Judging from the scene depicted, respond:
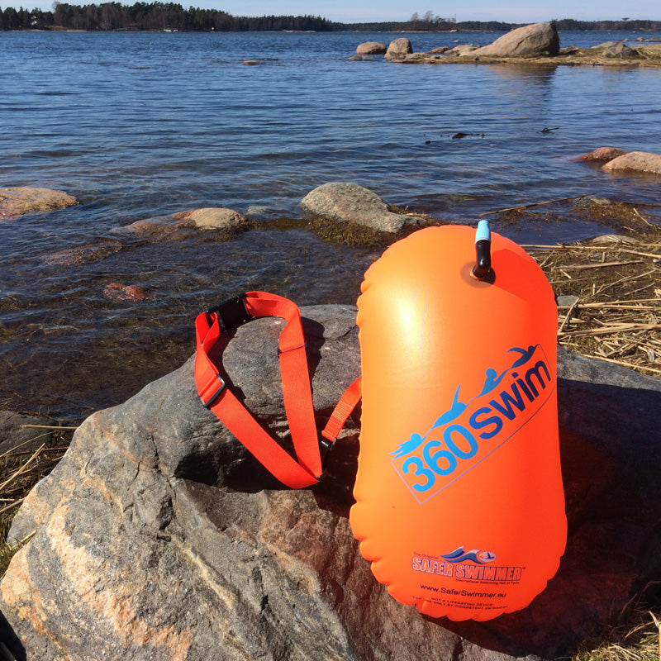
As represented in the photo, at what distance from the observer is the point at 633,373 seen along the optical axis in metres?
3.29

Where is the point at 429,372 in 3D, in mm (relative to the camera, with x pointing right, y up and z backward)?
(353, -149, -2021)

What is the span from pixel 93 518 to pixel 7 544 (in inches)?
31.6

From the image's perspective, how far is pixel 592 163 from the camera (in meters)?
13.3

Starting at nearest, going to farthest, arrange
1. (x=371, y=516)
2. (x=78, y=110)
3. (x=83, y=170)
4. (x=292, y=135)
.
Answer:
1. (x=371, y=516)
2. (x=83, y=170)
3. (x=292, y=135)
4. (x=78, y=110)

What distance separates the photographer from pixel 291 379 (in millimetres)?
2643

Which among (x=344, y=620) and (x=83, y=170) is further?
(x=83, y=170)

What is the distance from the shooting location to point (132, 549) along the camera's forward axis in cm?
263

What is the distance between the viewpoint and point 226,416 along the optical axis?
252 centimetres

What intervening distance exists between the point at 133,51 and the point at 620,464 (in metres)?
60.5

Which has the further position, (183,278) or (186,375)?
(183,278)

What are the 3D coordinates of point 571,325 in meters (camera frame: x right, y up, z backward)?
(2.15, 0.04, -5.04)

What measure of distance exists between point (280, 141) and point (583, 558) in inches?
547

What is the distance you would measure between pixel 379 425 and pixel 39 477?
9.79 ft

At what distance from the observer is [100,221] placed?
8.91 m

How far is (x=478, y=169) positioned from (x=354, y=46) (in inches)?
2860

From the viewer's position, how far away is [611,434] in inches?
110

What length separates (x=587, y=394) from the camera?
3.03m

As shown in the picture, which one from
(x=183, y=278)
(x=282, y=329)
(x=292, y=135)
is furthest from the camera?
(x=292, y=135)

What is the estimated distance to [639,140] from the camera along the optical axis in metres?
16.2

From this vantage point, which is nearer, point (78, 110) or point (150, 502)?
point (150, 502)

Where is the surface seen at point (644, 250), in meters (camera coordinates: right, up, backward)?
(3.95, 1.00, -7.11)

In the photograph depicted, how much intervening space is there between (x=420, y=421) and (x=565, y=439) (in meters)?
1.18
